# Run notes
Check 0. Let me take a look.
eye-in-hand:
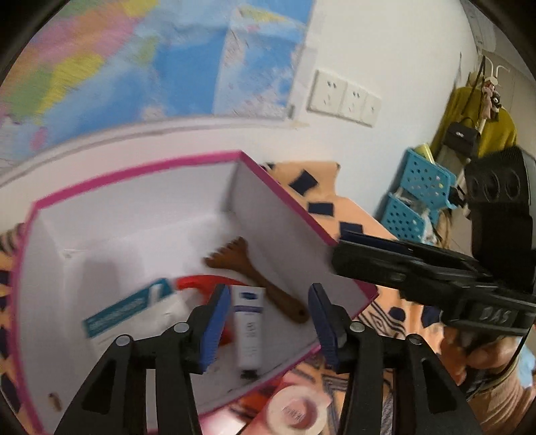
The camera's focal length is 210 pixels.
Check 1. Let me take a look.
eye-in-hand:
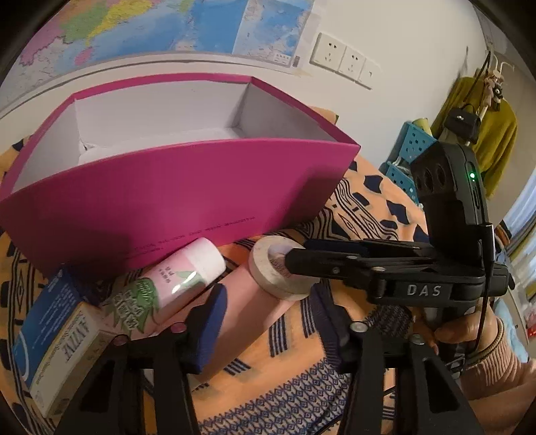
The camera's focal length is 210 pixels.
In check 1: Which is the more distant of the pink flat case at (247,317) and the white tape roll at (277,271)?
white tape roll
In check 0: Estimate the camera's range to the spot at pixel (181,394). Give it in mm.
43
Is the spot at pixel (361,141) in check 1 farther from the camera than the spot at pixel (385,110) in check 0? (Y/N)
Y
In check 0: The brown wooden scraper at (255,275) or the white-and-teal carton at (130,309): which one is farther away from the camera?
brown wooden scraper
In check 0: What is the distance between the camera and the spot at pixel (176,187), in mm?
243
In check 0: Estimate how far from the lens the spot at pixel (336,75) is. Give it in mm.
296
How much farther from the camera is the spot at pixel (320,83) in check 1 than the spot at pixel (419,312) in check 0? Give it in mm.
133
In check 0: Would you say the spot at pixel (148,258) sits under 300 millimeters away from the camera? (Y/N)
Y
